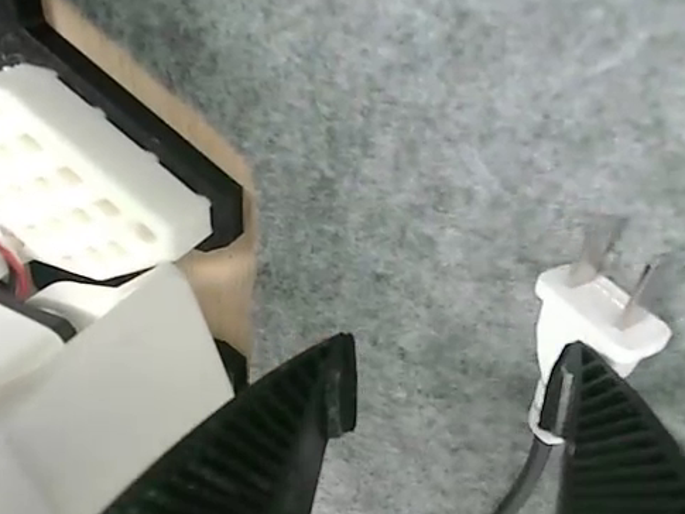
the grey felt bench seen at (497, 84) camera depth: 114mm
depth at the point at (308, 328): 162mm
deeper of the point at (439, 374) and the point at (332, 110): The point at (439, 374)
